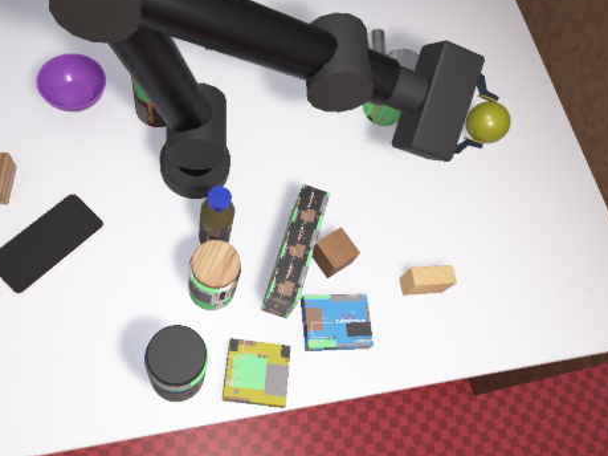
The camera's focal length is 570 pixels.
In this image, which is closer: the phone at x=45, y=244 or the jar at x=176, y=362? Reply in plain English.
The jar, I think.
Report the depth value at the spot at x=149, y=446. Give it in centimeters. Reply in plain English.
About 127.2 centimetres from the camera.
Give me the range from the camera to the cube at x=334, y=252. Give it in centimeters. Reply in plain English.
Somewhere near 80.2 centimetres.
What distance separates the spot at x=270, y=400 from the camera in centimeters? Reply in plain English.
That's 72.6 centimetres.
Camera-to-spot at x=248, y=336 range in centimeters? Reply in plain English.
About 77.9 centimetres from the camera.
Which has the larger depth value, the spot at x=309, y=245 or the spot at x=100, y=85? Reply in plain English.
Probably the spot at x=100, y=85.
